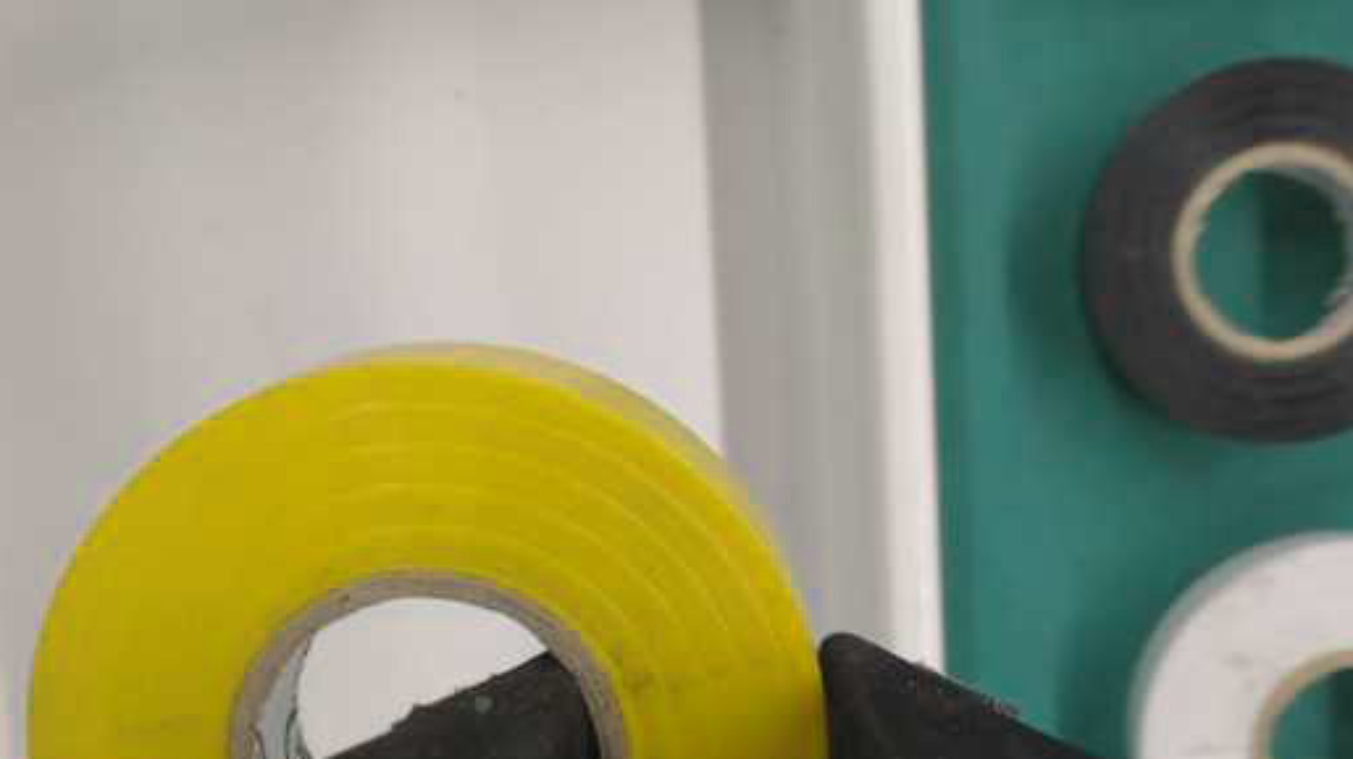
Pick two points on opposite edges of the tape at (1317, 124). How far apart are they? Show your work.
True size: about 6.6 cm
Opposite edges: (1280, 61), (1280, 439)
Apparent size = 439 - 61 = 378 px
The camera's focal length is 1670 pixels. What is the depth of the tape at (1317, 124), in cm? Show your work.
Distance from the camera = focal length * true size / apparent size = 1670 * 6.6 / 378 = 29.2 cm
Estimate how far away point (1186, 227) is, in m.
0.296
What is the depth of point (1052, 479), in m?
0.320
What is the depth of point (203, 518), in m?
0.143
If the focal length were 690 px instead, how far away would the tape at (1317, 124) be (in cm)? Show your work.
Distance from the camera = focal length * true size / apparent size = 690 * 6.6 / 378 = 12.0 cm
